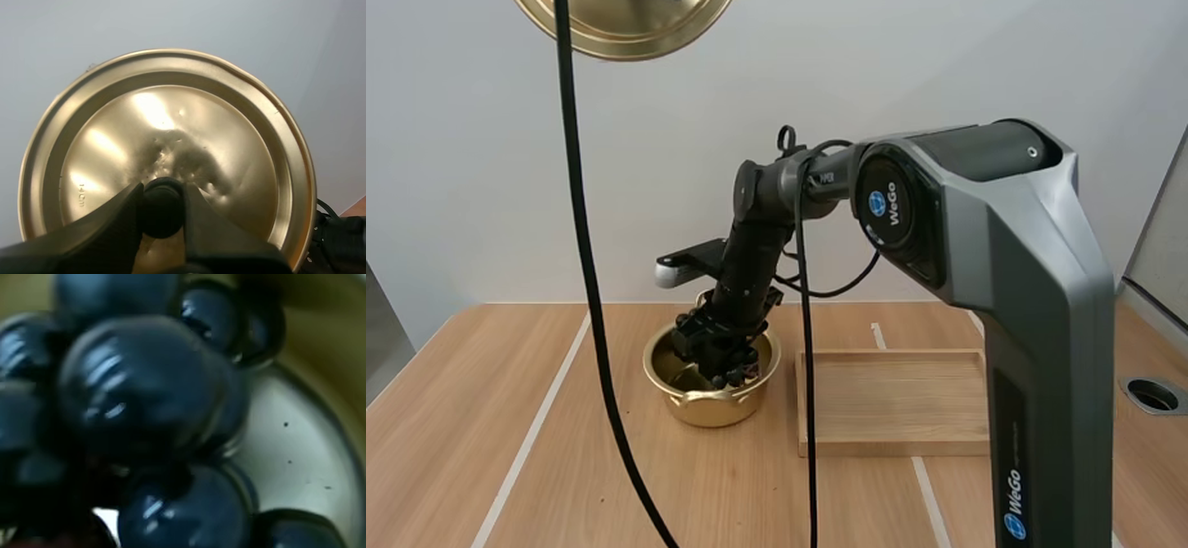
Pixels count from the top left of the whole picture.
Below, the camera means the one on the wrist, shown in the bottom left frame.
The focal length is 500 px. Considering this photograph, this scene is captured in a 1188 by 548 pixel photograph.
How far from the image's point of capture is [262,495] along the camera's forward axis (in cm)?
15.8

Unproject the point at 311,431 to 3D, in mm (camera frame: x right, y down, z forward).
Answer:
(39, 7, 155)

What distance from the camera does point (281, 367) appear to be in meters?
0.155

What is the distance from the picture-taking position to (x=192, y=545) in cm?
8.0

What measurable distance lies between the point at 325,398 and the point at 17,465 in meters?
0.102

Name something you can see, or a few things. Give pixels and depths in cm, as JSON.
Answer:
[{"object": "grapes", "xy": [133, 391], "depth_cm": 7.2}]

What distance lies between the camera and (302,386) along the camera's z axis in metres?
0.154

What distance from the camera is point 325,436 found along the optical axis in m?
0.153

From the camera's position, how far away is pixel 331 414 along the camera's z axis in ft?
0.497

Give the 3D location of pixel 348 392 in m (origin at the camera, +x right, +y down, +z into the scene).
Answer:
(0.045, -0.005, 0.139)

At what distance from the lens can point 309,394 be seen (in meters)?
0.153

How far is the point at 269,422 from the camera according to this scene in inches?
6.20

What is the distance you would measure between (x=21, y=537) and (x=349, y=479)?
10.4cm
